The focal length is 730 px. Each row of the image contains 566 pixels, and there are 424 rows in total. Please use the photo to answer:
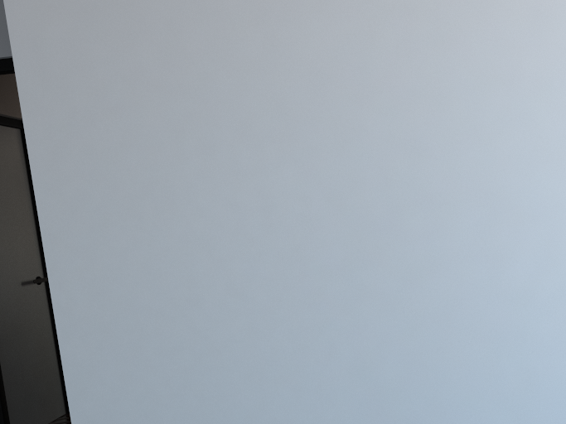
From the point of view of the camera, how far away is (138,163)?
2297 mm

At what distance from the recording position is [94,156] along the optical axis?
232cm

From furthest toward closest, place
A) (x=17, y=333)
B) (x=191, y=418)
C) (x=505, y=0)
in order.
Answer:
(x=17, y=333), (x=191, y=418), (x=505, y=0)

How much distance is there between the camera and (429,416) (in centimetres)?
214

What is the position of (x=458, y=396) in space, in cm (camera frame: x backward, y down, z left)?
(-213, 55, -52)

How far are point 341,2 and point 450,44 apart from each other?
13.6 inches

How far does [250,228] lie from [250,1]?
0.68m

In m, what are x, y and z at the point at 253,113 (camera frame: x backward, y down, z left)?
(-2.23, -0.29, 0.08)

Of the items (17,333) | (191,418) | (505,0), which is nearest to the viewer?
(505,0)

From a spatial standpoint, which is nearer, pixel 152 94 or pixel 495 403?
pixel 495 403

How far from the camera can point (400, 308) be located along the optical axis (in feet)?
7.07

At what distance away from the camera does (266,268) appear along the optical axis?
2229 mm

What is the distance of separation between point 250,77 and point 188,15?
259mm

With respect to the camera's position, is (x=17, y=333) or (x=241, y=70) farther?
(x=17, y=333)

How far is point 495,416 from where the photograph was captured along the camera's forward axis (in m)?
2.11

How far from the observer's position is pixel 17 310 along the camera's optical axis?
16.9 ft

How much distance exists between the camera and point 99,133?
2.32 m

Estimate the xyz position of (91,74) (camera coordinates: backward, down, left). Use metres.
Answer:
(-2.32, -0.41, 0.56)

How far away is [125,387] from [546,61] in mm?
1598

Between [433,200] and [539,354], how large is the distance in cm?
56

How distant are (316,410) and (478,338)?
0.53 meters

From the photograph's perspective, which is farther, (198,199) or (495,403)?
(198,199)

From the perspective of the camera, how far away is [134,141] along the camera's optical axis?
2298mm
